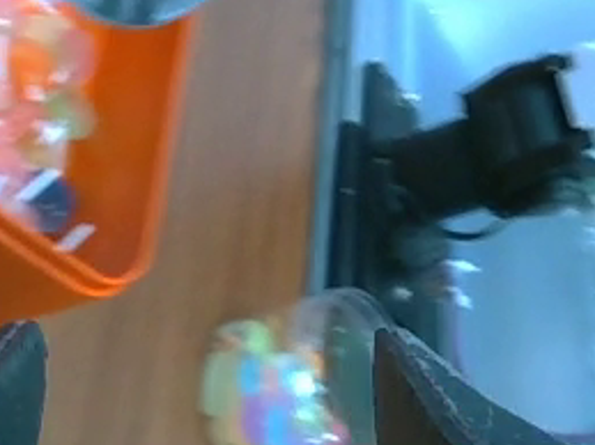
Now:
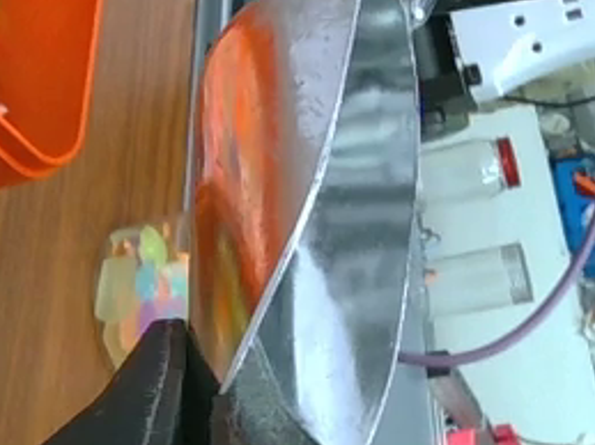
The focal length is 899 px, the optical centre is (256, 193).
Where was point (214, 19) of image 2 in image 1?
[345, 97]
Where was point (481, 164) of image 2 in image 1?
out of view
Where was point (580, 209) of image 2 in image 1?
out of view
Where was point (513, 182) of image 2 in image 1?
out of view
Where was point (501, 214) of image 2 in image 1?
out of view
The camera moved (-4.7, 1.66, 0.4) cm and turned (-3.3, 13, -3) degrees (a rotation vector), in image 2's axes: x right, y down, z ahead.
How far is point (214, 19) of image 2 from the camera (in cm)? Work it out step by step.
Same point in image 1: (345, 97)
Lens distortion: small
Corrected for the turn = (345, 97) rotated by (3.3, -13, 3) degrees = (146, 43)
Shift in x = 146 − 214 = -68 px
Pixels from centre = 146 − 256 = -110 px
Depth = (focal length × move right − pixels from centre × move ahead) / shift = (899 × (-4.7) − (-110) × 0.4) / (-68) = (-4225.3 − (-44)) / (-68) = -4181.3 / (-68) = 61.5 cm
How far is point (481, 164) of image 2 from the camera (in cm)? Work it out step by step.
Same point in image 1: out of view, so can't triangulate
Depth by eye ≈ 106.7 cm
